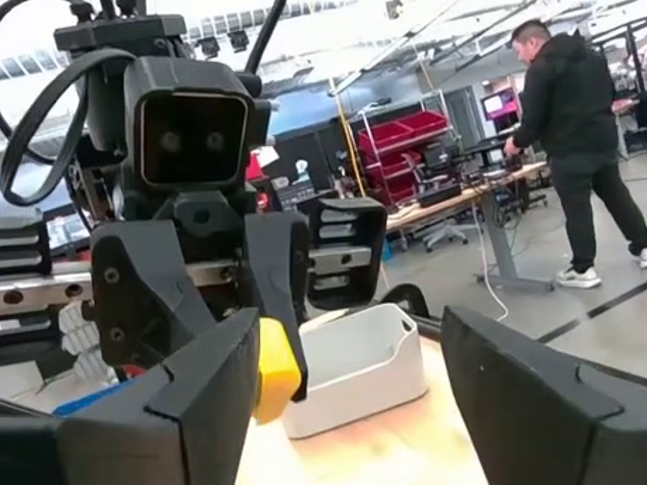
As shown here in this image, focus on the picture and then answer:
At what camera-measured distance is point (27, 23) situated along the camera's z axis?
3.504 metres

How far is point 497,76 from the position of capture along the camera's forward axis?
5.146 metres

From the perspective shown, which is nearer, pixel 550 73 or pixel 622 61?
pixel 550 73

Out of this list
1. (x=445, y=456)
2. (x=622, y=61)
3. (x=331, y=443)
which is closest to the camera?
(x=445, y=456)

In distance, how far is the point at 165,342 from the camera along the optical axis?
0.544 ft

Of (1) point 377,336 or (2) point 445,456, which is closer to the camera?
(2) point 445,456

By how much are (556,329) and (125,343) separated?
99.96 inches

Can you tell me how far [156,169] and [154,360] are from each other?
0.081 metres

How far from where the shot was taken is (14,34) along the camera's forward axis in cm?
350.7

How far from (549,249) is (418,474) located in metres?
3.492

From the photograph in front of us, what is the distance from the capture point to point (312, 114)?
4814 mm

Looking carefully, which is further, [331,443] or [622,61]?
[622,61]

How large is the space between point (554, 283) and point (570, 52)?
133.0 centimetres

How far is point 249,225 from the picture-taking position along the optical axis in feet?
0.596

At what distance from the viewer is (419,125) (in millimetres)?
4073

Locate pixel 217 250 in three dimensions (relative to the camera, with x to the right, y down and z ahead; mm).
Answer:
(-47, 4, 197)

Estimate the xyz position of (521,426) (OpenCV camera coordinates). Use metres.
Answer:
(0.032, 0.030, 0.075)

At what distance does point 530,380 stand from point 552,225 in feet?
14.615

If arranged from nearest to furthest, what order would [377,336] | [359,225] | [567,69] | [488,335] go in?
1. [488,335]
2. [359,225]
3. [377,336]
4. [567,69]

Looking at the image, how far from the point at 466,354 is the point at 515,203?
13.842 feet

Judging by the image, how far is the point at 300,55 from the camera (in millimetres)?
4736

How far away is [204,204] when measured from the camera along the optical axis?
19.4 cm

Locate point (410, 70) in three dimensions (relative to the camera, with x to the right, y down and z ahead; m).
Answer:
(0.957, -1.920, 5.138)
